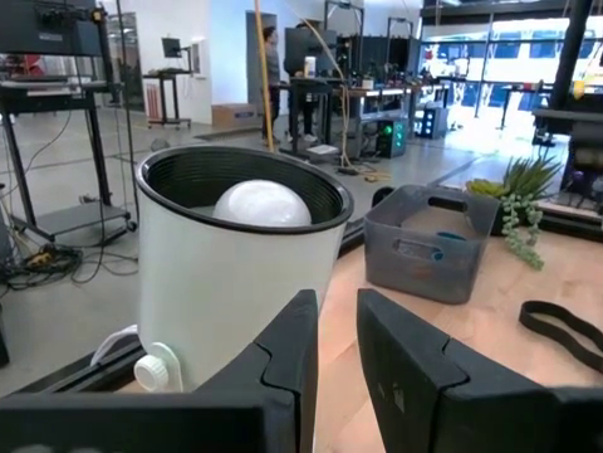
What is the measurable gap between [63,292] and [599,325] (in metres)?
2.214

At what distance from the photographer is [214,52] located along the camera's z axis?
5.740 meters

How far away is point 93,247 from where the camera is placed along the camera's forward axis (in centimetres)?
252.5

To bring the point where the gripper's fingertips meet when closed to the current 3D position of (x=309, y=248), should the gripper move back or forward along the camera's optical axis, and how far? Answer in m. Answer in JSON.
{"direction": "forward", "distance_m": 0.067}

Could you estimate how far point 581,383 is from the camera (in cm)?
34.3

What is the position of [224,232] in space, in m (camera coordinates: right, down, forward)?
(-0.031, 0.002, 0.161)

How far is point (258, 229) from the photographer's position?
16.1 cm

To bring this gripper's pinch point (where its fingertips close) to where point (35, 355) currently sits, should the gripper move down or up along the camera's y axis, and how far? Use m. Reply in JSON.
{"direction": "down", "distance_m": 0.490}

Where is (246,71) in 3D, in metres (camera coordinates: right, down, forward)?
(-0.825, -2.343, 6.148)

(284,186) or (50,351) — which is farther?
(50,351)

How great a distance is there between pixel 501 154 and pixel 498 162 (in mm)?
350

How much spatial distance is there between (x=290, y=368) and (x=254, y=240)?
102mm

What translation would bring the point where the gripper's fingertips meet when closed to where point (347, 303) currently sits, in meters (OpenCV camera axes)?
(0.042, 0.065, 0.342)

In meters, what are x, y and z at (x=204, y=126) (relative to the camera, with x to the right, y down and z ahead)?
(-1.468, -1.505, 6.128)

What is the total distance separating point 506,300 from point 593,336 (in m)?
0.090

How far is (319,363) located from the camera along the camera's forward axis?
36.0cm

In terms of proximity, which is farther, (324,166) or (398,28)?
(398,28)

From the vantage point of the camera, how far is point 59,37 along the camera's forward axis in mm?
2031

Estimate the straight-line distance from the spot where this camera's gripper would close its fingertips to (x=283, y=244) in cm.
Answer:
6.1

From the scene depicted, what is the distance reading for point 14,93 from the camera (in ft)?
6.876

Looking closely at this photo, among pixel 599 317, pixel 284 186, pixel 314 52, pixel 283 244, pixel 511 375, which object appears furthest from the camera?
pixel 314 52

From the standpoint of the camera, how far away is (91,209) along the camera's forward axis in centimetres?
282.6

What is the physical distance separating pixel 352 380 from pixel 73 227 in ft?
8.736

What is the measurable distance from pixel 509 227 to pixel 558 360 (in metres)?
0.276

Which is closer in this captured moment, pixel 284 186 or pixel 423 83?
pixel 284 186

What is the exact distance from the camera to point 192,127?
6.000 metres

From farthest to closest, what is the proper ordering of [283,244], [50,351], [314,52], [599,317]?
1. [314,52]
2. [50,351]
3. [599,317]
4. [283,244]
